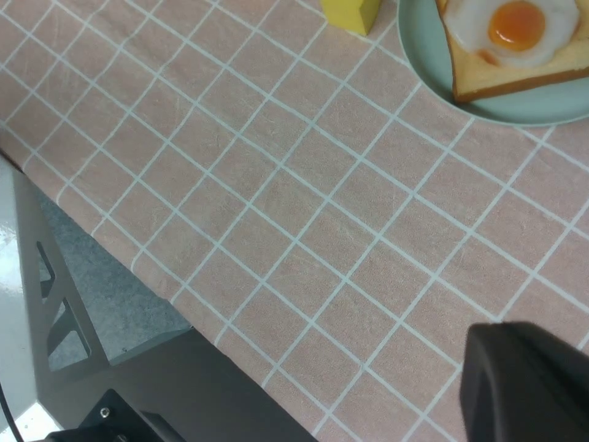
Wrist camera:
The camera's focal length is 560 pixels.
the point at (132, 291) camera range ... 1.30m.
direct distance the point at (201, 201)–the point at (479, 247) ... 0.21m.
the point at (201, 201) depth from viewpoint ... 0.45m.
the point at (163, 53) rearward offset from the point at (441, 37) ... 0.07m.
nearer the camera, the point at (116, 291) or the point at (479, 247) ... The point at (479, 247).
